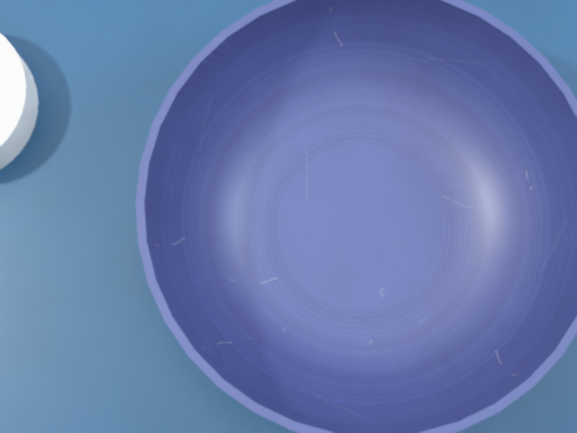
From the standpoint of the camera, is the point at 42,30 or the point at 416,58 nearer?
the point at 416,58

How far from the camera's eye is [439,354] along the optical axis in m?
0.34

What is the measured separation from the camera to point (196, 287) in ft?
1.11

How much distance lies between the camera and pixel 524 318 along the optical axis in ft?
1.10

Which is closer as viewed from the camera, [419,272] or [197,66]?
[197,66]

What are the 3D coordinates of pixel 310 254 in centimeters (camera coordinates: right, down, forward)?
(0.9, 1.5, 36.1)

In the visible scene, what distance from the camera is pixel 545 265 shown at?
340 mm

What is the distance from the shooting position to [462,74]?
35.5 cm

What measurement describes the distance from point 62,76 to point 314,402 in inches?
6.60

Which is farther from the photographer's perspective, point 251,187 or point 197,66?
point 251,187

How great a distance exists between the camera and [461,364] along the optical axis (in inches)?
13.31

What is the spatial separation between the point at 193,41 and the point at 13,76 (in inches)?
2.89

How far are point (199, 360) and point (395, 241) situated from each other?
98 millimetres

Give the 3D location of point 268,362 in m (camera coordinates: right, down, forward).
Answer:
(-0.007, 0.053, 0.338)

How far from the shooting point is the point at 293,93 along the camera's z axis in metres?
0.36

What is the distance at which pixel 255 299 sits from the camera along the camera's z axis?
35.3 centimetres

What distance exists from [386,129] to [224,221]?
7.5 cm

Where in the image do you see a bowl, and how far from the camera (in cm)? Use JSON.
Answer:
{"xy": [365, 214], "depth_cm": 36.4}
